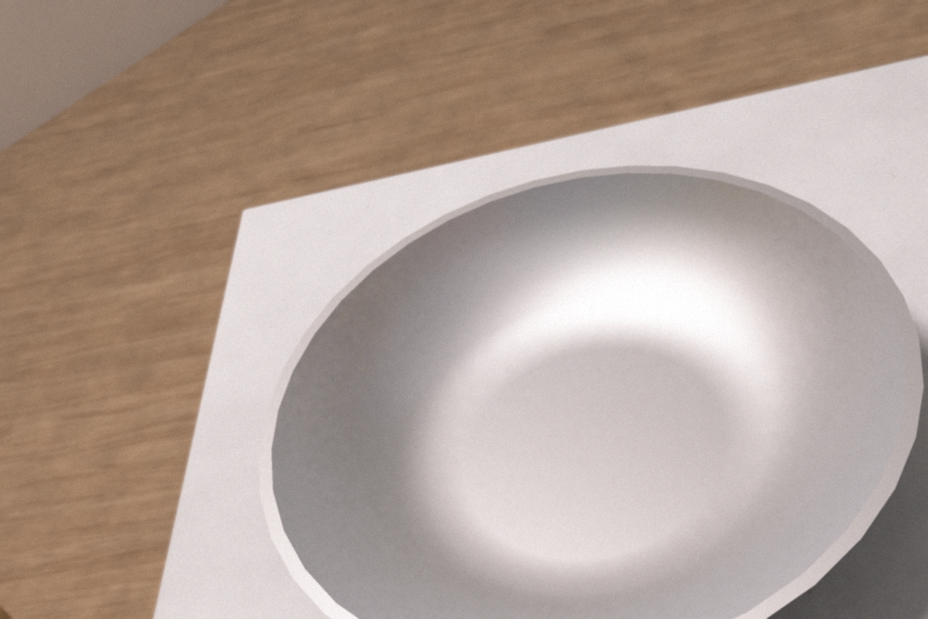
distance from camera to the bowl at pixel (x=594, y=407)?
0.288 meters.

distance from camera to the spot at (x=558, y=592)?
0.254 meters.

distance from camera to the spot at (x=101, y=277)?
2.002 meters.

